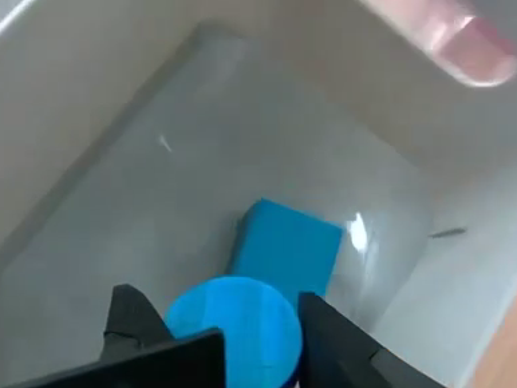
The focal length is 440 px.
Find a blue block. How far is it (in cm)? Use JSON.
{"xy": [288, 242], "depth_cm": 13.8}
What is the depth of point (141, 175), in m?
0.161
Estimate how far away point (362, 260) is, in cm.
17.1
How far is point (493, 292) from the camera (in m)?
0.125
